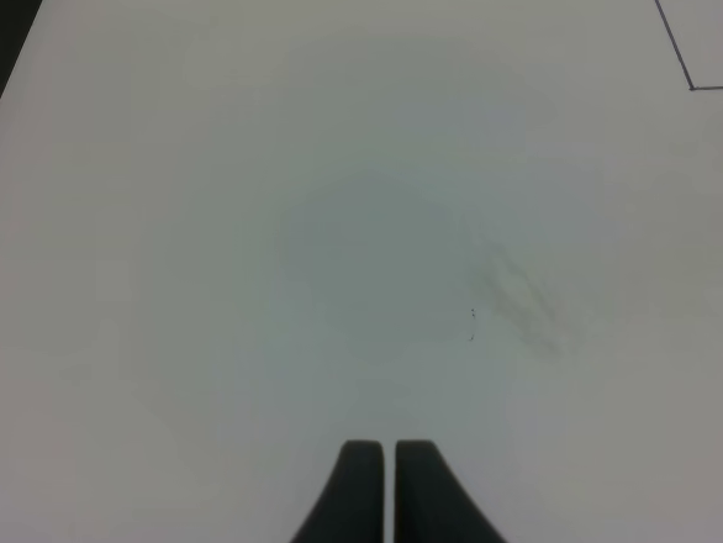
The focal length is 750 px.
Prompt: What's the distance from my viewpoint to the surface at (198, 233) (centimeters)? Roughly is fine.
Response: about 44 centimeters

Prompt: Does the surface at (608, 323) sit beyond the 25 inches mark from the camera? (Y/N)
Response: N

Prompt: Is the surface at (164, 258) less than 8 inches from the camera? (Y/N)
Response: N

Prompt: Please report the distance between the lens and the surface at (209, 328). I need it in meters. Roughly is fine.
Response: about 0.41 meters

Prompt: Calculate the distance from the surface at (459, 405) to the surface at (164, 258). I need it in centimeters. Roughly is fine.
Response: about 19 centimeters

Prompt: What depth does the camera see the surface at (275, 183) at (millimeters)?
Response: about 467 millimeters

